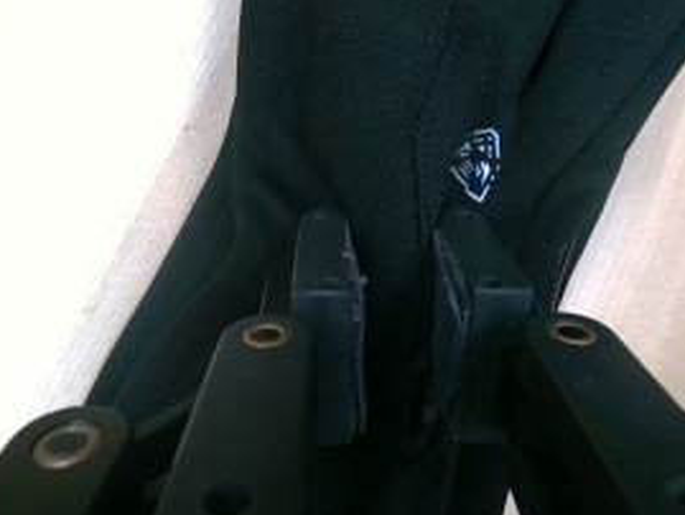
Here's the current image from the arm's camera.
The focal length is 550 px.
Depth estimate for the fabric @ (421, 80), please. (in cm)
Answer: ~9.2 cm
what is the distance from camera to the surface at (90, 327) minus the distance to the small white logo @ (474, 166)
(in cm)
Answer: ~3.6 cm
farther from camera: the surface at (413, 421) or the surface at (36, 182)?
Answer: the surface at (36, 182)
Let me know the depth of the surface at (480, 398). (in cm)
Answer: ~8.3 cm
